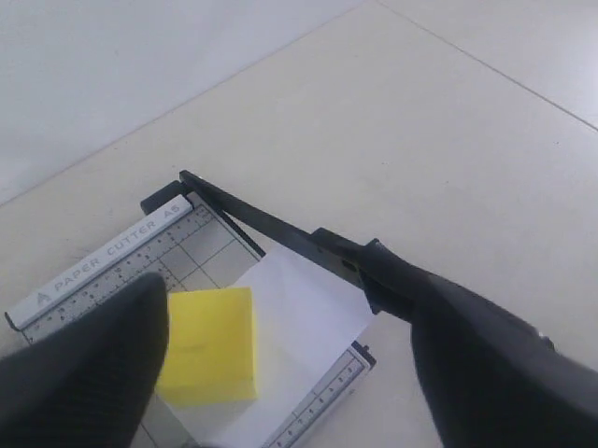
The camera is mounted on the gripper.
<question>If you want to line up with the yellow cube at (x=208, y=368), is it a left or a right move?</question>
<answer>Pretty sure it's left.</answer>
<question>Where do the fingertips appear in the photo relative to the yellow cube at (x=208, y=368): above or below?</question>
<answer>In the photo, the fingertips are above the yellow cube at (x=208, y=368).</answer>
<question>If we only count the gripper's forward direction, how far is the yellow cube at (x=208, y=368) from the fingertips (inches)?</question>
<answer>The yellow cube at (x=208, y=368) is 4.7 inches ahead.</answer>
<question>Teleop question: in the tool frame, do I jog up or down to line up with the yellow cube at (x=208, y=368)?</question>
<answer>It's down in the gripper's frame.</answer>
